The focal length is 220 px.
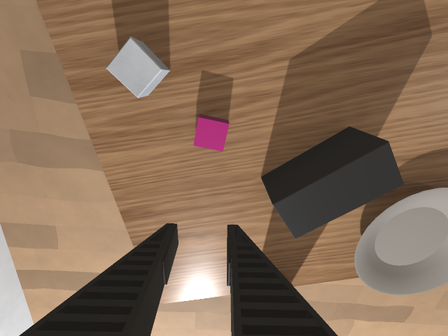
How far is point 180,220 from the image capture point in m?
0.293

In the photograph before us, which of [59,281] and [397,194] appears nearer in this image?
[397,194]

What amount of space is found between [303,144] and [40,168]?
0.310m

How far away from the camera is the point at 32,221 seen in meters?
0.289

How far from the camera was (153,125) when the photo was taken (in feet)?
0.805

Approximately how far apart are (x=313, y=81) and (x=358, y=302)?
0.361 m

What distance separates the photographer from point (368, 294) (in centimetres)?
35.8

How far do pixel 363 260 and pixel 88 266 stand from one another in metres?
0.390

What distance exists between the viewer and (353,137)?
0.229m

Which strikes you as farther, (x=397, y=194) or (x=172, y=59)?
(x=397, y=194)

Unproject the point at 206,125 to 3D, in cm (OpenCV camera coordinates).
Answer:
(-1.8, -4.4, 22.5)

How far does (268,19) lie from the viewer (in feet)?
0.689

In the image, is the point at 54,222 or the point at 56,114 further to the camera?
the point at 54,222

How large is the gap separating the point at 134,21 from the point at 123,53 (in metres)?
0.045

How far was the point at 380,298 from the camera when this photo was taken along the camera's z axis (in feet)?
1.189

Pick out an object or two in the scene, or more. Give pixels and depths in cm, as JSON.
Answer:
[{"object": "block", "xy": [210, 132], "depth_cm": 22.8}, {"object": "plate", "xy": [407, 245], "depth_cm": 31.5}, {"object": "box", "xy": [332, 179], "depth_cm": 20.5}]

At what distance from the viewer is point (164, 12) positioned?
0.675 feet

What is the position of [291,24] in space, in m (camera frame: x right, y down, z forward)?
(0.065, -0.137, 0.212)
